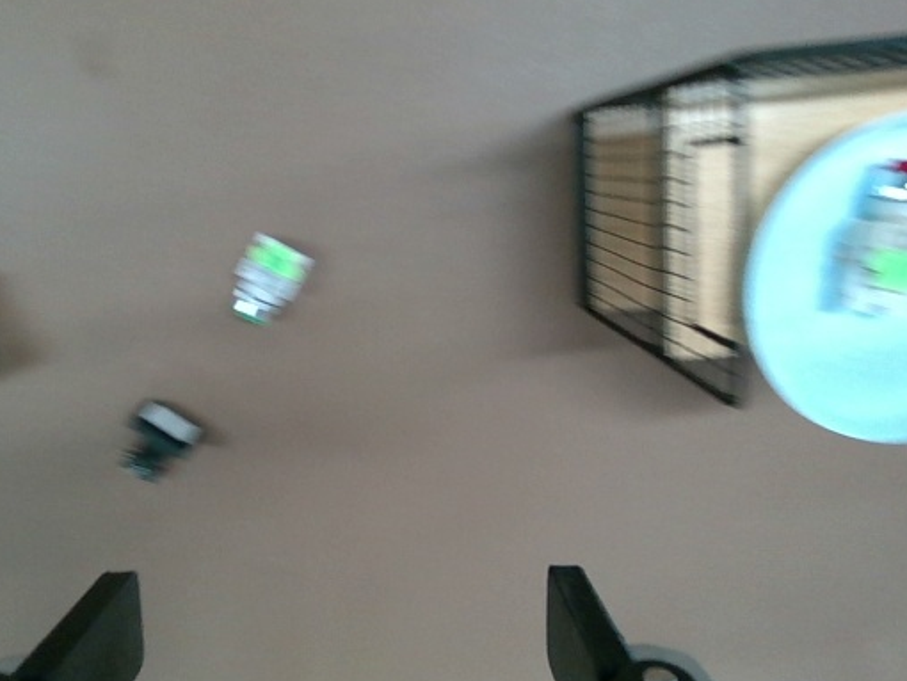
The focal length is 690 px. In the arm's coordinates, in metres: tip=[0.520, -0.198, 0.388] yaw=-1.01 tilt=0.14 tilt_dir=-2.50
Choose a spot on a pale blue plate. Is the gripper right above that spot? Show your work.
Pale blue plate: at (866, 377)
Spot straight below the gripper: (372, 287)
Error right in the image: about 0.292 m
Error up in the image: about -0.033 m
Image right, in the arm's axes = (cos(yaw), sin(yaw)) = (cos(-1.01), sin(-1.01)) = (0.532, -0.847)
Image up, in the arm's axes = (-sin(yaw), cos(yaw)) = (0.847, 0.532)
Move = error right * image right + error up * image up = 0.292 * (0.532, -0.847) + (-0.033) * (0.847, 0.532) = (0.127, -0.265) m
Target = tip + move = (0.520, -0.198) + (0.127, -0.265) = (0.647, -0.463) m
Distance to move = sqrt(0.127^2 + (-0.265)^2) = 0.294 m
Lined up (within 0.02 m)? 0.294 >= 0.02, so no
